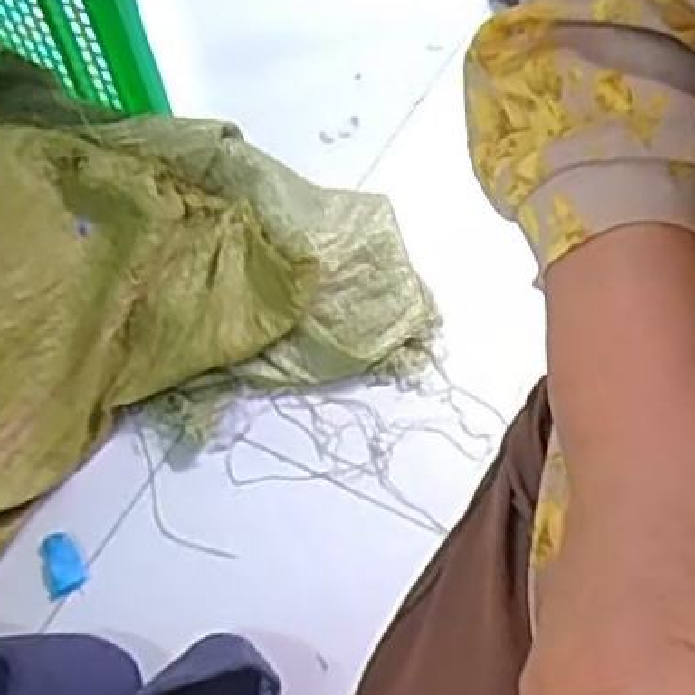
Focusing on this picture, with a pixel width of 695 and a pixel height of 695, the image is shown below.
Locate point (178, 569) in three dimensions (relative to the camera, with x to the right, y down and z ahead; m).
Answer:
(-0.133, 0.177, 0.895)

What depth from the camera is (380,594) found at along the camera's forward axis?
2.848 feet

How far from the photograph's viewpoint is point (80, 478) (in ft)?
3.11

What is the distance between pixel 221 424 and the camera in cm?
95.6

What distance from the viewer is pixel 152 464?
94.9 cm

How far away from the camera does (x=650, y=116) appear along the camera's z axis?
29.6cm

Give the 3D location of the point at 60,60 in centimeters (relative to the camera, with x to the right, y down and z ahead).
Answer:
(-27.6, -28.1, 105.2)

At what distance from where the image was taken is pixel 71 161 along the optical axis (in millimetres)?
975

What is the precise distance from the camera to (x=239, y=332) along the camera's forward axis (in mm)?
946

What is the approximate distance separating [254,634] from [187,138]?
0.46m

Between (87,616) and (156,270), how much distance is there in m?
0.29

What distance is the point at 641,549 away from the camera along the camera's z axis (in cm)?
23.3

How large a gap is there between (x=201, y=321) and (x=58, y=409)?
5.41 inches

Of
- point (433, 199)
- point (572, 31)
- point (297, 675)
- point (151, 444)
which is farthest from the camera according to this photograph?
point (433, 199)

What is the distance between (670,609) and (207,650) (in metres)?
0.64

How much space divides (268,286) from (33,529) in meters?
0.28

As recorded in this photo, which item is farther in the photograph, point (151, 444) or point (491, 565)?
point (151, 444)

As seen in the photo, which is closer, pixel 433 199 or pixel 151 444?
pixel 151 444

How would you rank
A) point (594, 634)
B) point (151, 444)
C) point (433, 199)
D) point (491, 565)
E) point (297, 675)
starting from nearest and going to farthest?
point (594, 634) < point (491, 565) < point (297, 675) < point (151, 444) < point (433, 199)

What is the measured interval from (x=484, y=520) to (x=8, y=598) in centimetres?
60.1

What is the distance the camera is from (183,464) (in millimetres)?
944

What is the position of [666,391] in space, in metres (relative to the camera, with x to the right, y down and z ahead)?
(0.080, 0.011, 0.259)
